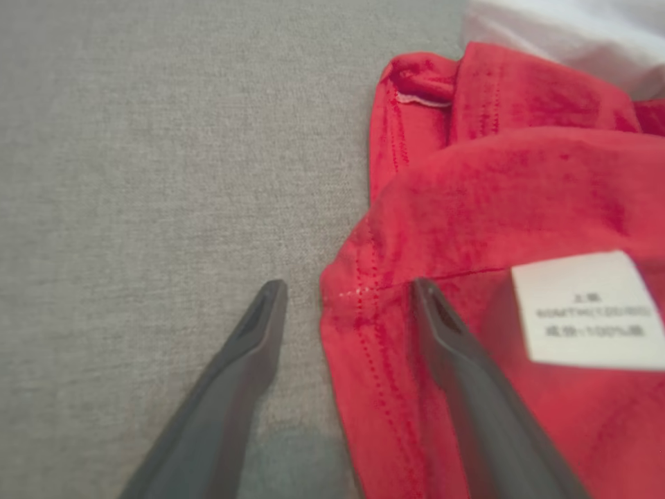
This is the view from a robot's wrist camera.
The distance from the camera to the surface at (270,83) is 14.8 centimeters.
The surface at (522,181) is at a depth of 8.6 centimeters.
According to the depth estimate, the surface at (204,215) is 11.1 centimeters from the camera.
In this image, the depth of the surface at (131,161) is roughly 11.7 centimeters.
